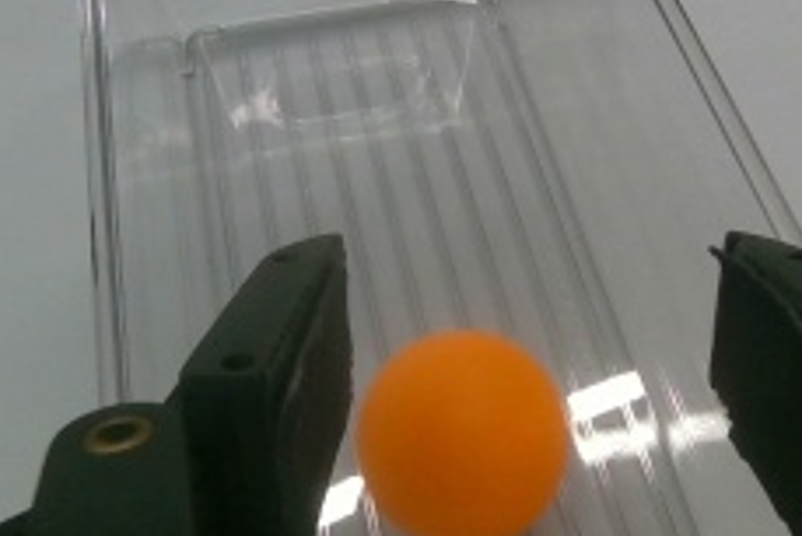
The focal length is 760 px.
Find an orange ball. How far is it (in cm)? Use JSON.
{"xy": [460, 429], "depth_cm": 13.4}
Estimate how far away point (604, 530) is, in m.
0.162
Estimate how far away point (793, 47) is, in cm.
23.0
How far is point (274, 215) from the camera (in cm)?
19.3
